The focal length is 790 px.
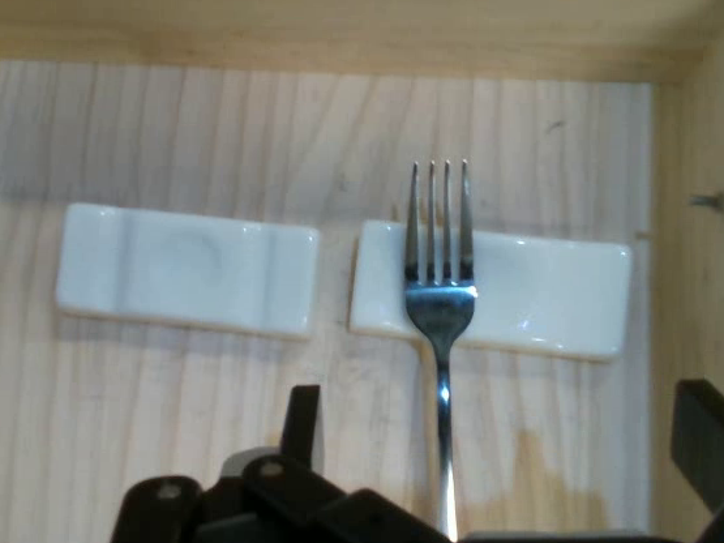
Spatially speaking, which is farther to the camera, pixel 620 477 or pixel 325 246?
pixel 325 246

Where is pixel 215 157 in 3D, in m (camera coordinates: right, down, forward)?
(-0.063, -0.049, 0.340)

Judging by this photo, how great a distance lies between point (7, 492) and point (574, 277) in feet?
0.783

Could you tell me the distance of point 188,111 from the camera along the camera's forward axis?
1.134 feet

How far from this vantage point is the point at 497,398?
311mm

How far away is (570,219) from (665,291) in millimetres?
46

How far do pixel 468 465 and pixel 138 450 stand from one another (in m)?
0.131

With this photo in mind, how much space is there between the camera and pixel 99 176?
342 millimetres

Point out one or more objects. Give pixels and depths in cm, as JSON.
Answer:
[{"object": "fork", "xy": [441, 336], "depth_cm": 29.6}]

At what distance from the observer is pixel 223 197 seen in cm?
33.6

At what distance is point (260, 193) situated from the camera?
0.335 m

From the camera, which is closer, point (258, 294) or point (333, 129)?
point (258, 294)

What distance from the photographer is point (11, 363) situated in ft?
1.072

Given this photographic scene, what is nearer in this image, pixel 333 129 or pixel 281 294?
pixel 281 294

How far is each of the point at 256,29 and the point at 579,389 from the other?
192 mm

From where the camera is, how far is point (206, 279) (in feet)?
1.021

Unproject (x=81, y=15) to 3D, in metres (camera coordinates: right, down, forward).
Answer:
(-0.113, -0.104, 0.320)

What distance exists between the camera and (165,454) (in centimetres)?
31.5
